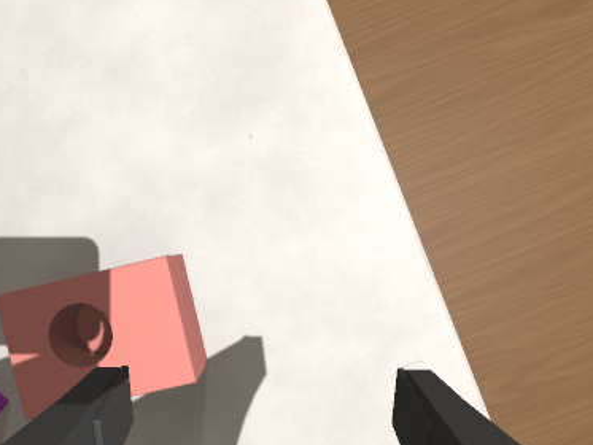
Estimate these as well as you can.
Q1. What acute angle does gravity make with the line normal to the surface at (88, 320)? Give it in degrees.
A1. 1

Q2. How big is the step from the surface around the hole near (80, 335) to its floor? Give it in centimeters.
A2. 2.4

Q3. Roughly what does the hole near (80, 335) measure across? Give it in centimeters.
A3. 2.3

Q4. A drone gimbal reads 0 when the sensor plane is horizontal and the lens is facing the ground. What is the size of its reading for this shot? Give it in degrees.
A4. 4

